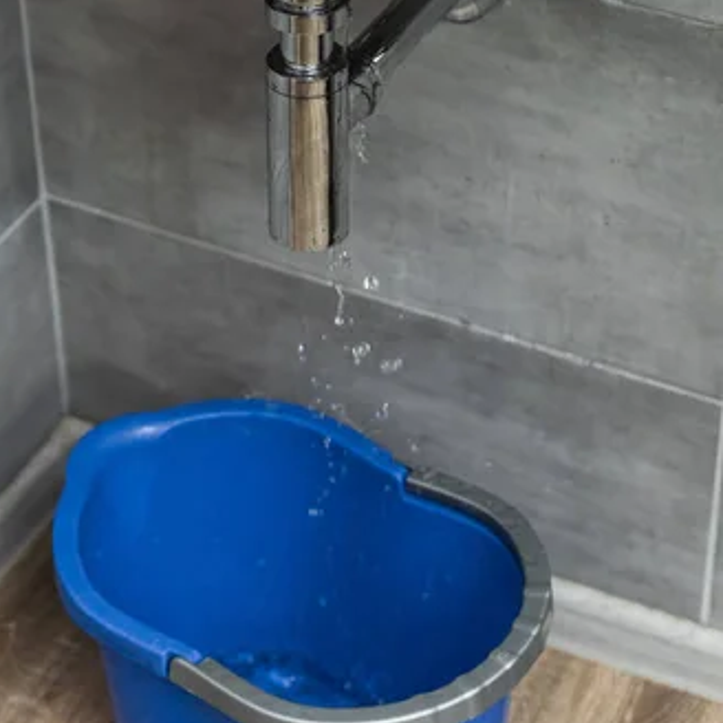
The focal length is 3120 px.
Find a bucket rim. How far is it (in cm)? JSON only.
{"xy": [265, 704], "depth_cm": 205.8}
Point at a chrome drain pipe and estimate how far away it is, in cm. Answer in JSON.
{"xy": [331, 84], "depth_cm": 197.0}
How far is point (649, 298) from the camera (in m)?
2.221
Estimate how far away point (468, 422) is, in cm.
237.2
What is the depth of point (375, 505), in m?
2.291
